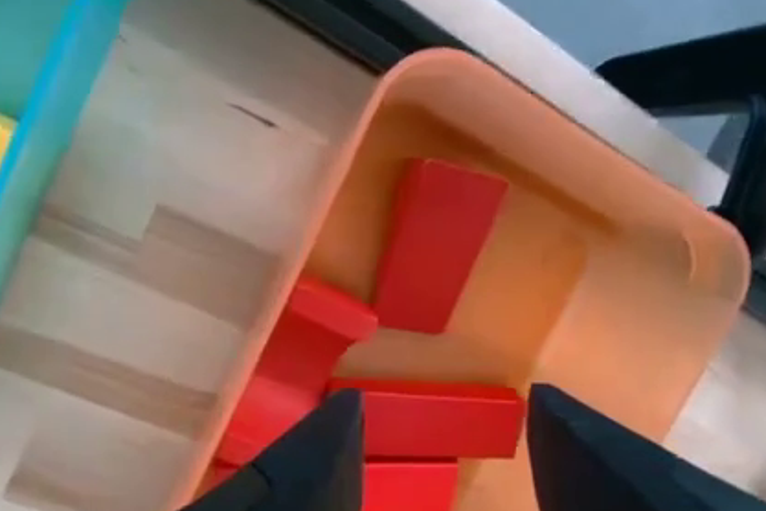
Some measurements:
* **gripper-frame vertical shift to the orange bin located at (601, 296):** down: 0.021 m
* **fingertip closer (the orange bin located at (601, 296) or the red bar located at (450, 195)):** red bar
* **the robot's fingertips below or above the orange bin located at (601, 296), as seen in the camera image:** below
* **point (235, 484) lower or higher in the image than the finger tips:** lower
